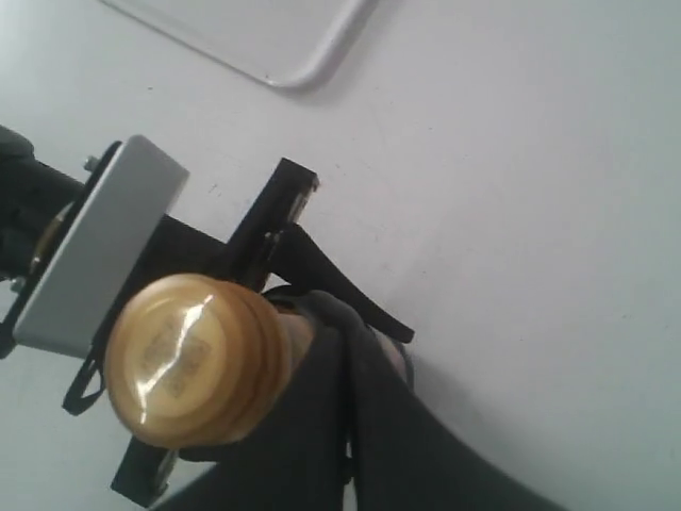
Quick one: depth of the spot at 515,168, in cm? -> 36.5
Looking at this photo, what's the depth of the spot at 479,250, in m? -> 0.354
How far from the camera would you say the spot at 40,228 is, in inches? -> 8.8
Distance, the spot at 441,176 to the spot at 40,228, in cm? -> 25.1
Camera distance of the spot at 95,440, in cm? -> 36.0
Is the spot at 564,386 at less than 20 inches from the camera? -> Yes
